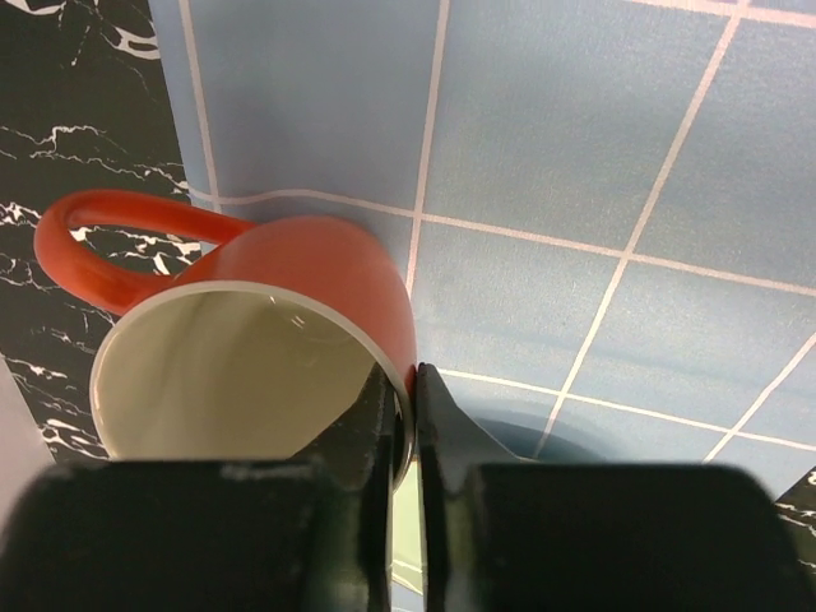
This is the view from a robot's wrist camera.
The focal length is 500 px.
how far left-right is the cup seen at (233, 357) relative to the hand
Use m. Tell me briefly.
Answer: Looks like 0.063m left.
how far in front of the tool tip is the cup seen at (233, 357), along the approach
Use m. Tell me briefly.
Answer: Around 0.022m forward.
